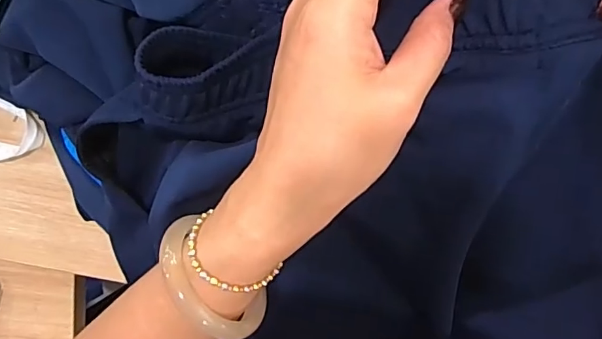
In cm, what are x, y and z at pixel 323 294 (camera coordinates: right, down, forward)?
(1.5, 9.1, 36.3)

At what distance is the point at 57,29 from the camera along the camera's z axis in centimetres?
33.1

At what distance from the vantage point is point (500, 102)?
23.2 cm

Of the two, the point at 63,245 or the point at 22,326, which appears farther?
the point at 22,326

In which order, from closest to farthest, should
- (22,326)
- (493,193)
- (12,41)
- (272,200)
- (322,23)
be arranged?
1. (322,23)
2. (272,200)
3. (493,193)
4. (12,41)
5. (22,326)

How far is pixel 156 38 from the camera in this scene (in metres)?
0.28

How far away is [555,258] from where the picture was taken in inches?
11.70

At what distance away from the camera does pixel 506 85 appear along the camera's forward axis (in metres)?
0.23

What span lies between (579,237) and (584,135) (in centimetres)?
7.0

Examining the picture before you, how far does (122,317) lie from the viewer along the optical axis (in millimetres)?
263

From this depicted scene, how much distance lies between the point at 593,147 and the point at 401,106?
4.27 inches

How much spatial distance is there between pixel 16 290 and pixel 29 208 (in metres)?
0.10

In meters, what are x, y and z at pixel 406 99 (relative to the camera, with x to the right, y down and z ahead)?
(0.039, -0.027, 0.198)

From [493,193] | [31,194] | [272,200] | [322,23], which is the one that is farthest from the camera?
[31,194]

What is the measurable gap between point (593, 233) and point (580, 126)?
0.242 feet

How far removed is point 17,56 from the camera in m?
0.36

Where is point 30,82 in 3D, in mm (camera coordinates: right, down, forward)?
(-201, -64, 348)

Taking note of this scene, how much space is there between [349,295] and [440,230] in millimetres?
116

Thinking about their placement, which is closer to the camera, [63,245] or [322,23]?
[322,23]

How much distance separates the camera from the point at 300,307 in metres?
0.36

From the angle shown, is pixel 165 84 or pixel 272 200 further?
pixel 165 84

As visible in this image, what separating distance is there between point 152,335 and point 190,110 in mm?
125

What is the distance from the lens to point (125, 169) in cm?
35.4
